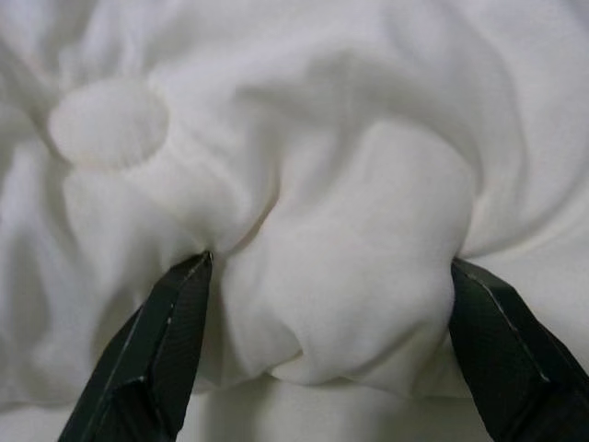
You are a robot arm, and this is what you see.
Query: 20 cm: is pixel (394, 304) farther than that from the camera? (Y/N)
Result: N
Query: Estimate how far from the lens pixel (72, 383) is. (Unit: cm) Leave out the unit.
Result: 9.0
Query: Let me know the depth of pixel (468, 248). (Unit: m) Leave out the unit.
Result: 0.098
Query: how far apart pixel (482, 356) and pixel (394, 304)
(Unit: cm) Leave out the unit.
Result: 2.2
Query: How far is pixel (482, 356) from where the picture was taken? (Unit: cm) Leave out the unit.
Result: 8.3
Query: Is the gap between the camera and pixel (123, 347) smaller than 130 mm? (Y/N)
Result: Y
